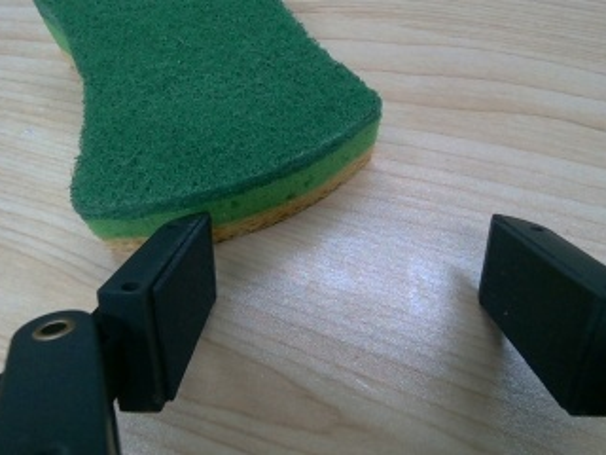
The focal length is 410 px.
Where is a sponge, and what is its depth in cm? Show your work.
Location: (231, 118)
Edges: (84, 120), (377, 120)
Size in the image = 377 - 84 = 293 px
Real size: about 7.2 cm
Depth = focal length * real size / size in the image = 410 * 7.2 / 293 = 10.1 cm
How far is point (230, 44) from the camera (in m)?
0.112
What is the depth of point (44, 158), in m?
0.127
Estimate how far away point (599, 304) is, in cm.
6.1
